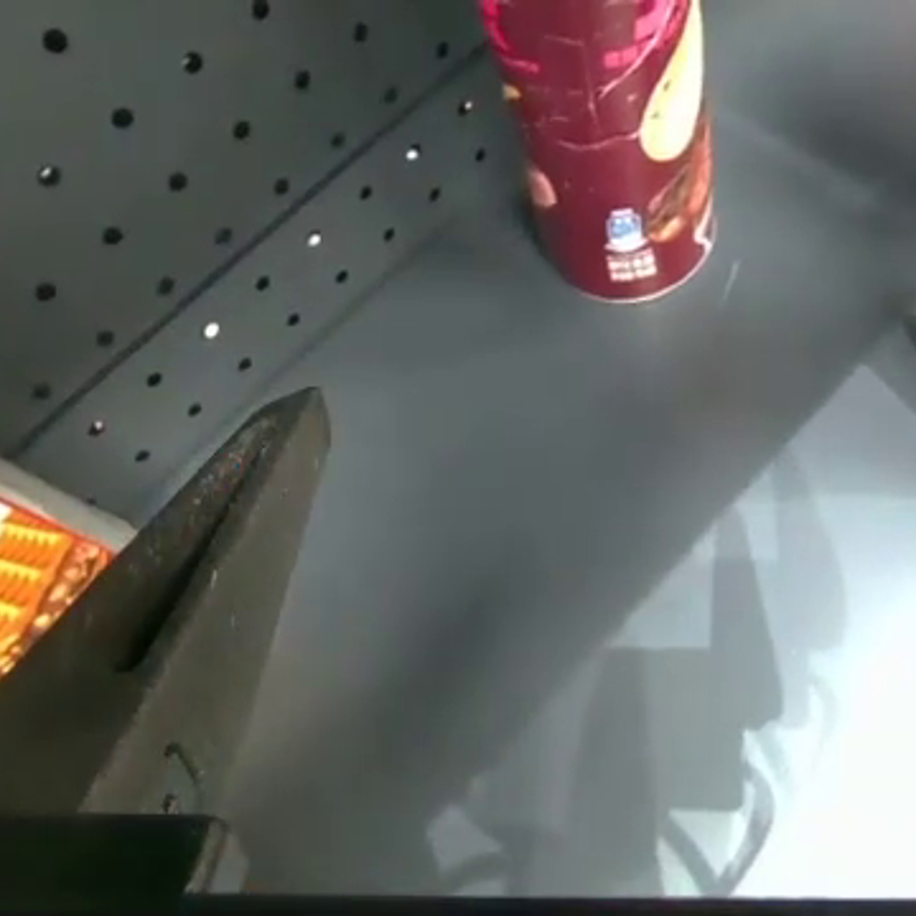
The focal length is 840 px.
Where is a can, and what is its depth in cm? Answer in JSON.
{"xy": [599, 59], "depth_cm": 21.0}
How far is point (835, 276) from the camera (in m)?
0.31
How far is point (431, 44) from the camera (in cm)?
27.9
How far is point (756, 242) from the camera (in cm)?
31.4
